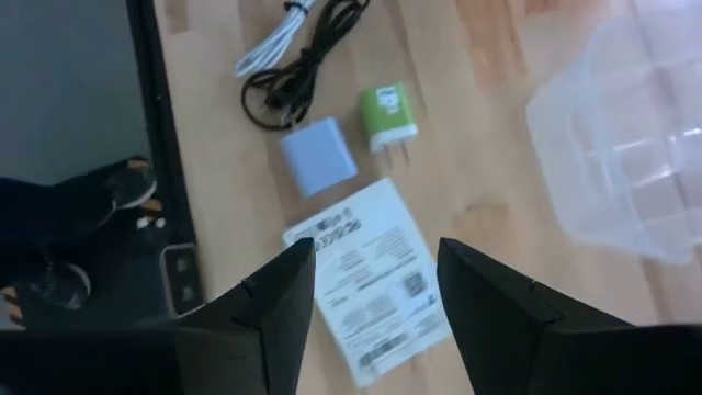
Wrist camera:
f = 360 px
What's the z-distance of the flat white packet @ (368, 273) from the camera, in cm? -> 23.3 centimetres
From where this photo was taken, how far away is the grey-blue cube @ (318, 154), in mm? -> 231 millimetres
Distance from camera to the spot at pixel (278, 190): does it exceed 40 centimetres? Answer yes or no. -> No
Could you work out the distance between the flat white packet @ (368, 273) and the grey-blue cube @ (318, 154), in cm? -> 8.5 centimetres
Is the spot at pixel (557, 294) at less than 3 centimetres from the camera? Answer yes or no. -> No
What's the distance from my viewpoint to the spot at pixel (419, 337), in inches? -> 9.1 inches
